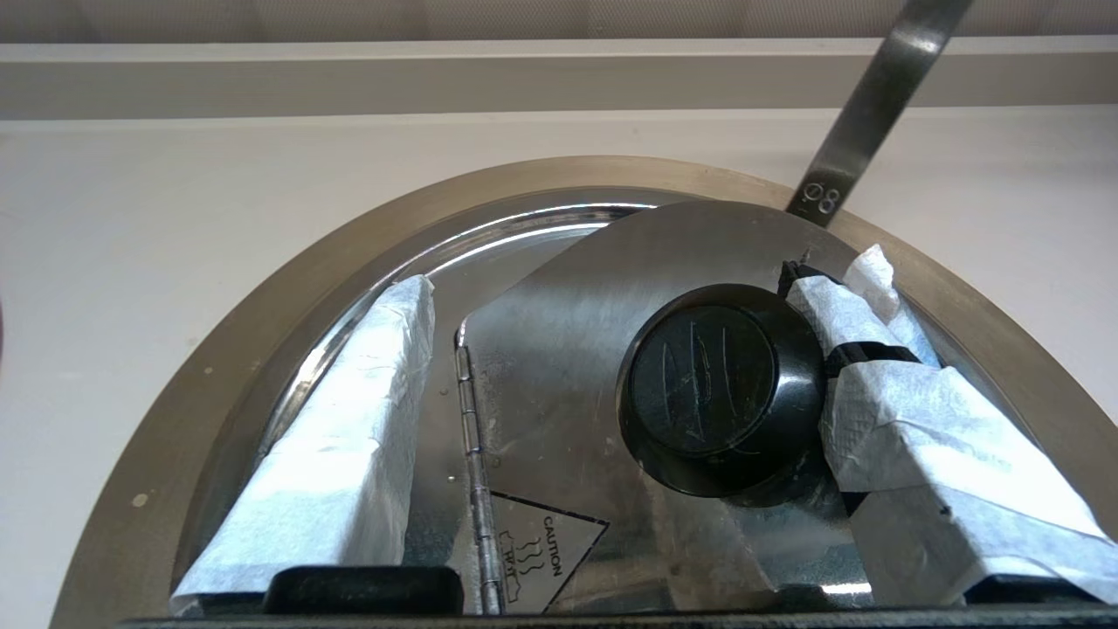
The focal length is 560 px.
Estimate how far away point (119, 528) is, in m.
0.142
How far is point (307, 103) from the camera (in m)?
0.258
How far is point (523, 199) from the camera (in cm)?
21.7
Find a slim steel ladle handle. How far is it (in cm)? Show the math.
Position in the image: (902, 75)
Edge pixels: (854, 91), (898, 117)
Apparent size = sqrt((898 - 854)**2 + (117 - 91)**2) = 51 px
Real size ~ 1.5 cm
Distance = focal length * real size / apparent size = 560 * 1.5 / 51 = 16.5 cm
